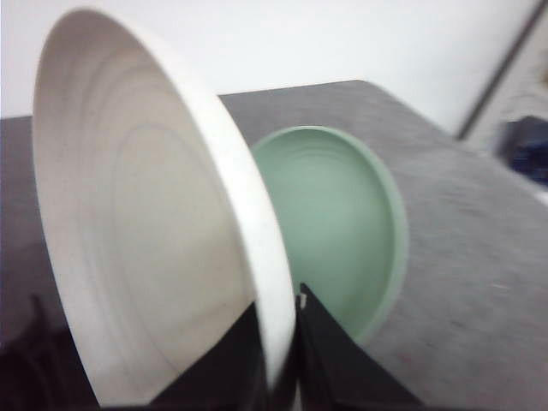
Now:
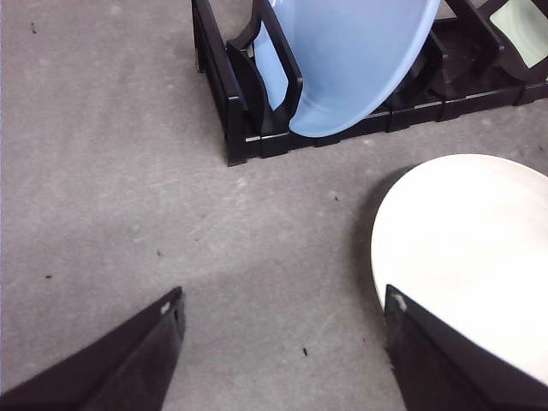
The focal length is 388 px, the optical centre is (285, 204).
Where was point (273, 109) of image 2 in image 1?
out of view
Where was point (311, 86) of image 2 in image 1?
out of view
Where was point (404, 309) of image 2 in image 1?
on the gripper
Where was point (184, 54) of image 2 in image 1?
out of view
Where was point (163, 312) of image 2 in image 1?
on the gripper
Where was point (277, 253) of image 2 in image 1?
out of view
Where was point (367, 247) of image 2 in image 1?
out of view
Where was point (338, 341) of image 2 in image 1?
out of view
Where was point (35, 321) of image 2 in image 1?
out of view
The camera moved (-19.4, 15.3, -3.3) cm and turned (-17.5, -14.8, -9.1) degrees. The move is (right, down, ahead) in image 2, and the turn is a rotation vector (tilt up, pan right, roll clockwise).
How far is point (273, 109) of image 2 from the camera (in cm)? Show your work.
Match in image 1: out of view, so can't triangulate
Depth ≈ 33.8 cm
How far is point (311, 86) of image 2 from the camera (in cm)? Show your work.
Match in image 1: out of view, so can't triangulate
Depth ≈ 33.4 cm
